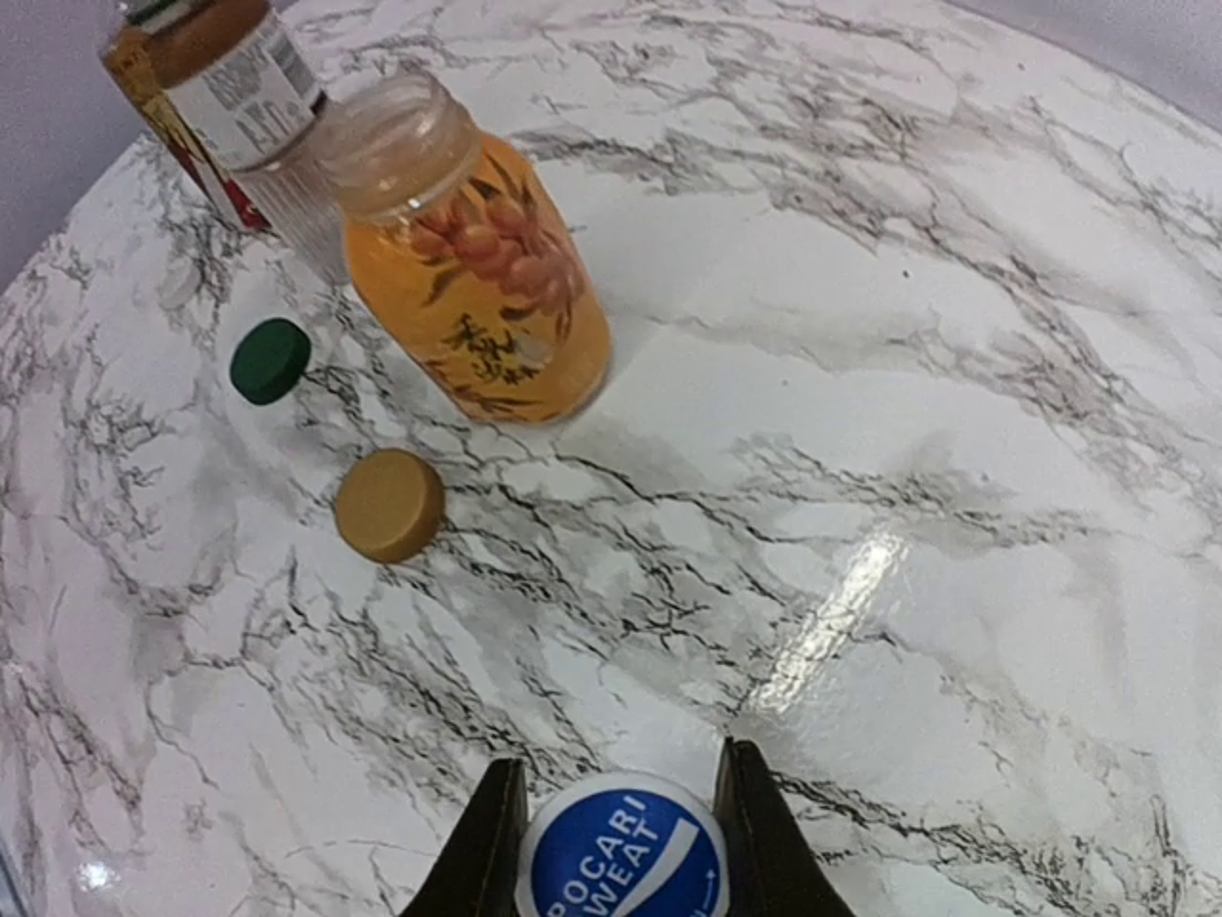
Looking at the orange juice bottle at [464, 262] and the white label at [249, 104], the camera sits closer to the orange juice bottle.
The width across the orange juice bottle at [464, 262] works out to 5.7 centimeters.
